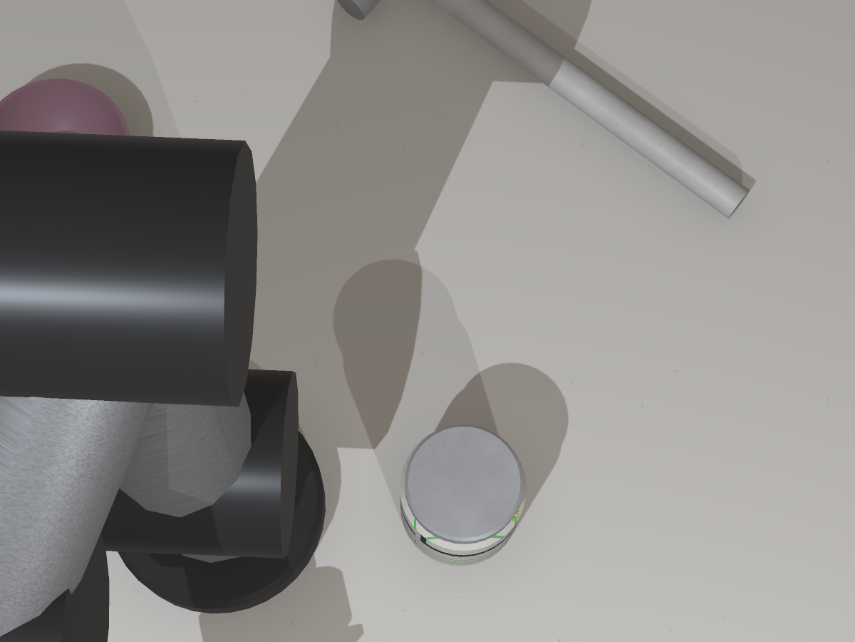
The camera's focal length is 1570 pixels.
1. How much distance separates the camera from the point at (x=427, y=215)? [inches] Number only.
44.3
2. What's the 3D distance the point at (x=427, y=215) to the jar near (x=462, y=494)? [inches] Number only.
9.4
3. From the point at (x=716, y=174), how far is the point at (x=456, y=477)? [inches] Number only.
12.0
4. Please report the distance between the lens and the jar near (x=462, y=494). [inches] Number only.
38.3
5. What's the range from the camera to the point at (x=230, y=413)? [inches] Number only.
30.6
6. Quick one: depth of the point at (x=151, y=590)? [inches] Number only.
40.0
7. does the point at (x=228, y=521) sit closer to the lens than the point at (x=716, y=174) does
yes
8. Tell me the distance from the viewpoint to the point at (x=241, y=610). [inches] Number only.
41.0
